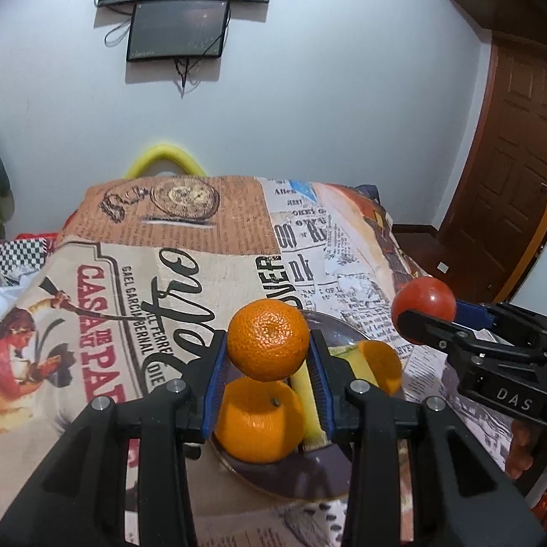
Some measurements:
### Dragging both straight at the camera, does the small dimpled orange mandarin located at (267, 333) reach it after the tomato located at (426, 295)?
No.

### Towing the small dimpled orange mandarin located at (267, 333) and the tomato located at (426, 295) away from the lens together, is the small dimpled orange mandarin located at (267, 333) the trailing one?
Yes.

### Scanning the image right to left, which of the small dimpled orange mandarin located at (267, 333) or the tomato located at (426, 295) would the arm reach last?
The small dimpled orange mandarin.

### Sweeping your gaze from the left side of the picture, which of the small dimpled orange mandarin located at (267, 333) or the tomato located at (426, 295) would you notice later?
The tomato.

